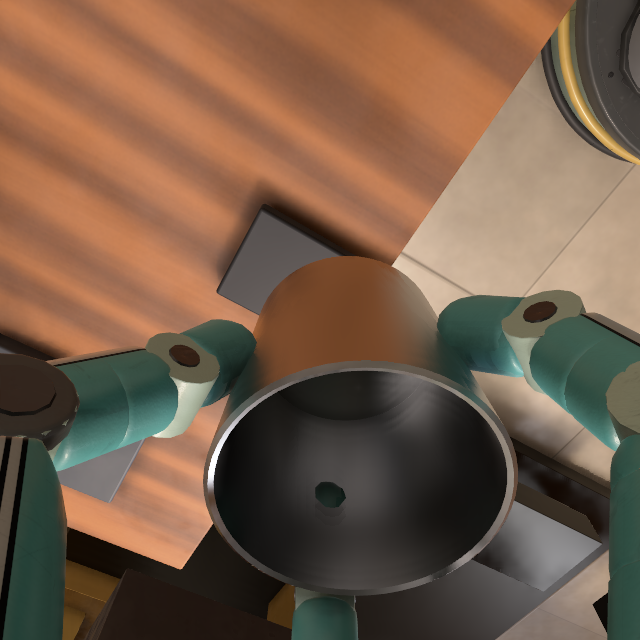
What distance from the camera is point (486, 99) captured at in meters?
0.237

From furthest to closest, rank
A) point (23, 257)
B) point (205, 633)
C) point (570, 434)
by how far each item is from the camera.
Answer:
point (570, 434) → point (205, 633) → point (23, 257)

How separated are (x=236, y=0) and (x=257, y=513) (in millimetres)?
218

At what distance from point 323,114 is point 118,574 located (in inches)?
66.19

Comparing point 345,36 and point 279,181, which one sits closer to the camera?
point 345,36

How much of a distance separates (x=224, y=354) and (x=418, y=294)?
0.207 feet

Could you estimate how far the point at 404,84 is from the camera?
23.4 cm

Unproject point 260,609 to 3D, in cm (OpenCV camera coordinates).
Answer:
(-19.4, 94.3, 158.0)

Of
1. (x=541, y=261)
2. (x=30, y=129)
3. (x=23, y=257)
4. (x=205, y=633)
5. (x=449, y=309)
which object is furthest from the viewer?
(x=541, y=261)

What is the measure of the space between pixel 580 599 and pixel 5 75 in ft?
6.644

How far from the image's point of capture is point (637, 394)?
7.1 cm

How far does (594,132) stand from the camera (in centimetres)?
83.0

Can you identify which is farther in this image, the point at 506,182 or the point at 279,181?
the point at 506,182

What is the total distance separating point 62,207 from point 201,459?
0.608 ft

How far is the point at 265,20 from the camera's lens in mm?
223

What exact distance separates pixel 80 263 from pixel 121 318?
3.9 centimetres

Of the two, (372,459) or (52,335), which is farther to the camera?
(52,335)

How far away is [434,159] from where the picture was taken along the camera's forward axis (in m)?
0.249

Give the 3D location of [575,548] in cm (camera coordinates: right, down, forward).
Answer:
(58.9, 52.7, 111.8)

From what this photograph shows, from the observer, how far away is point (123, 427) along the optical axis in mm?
85

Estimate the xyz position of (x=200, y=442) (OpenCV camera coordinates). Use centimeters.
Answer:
(-8.2, 8.4, 33.3)

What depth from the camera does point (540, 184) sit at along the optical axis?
3.387ft

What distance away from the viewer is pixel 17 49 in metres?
0.230
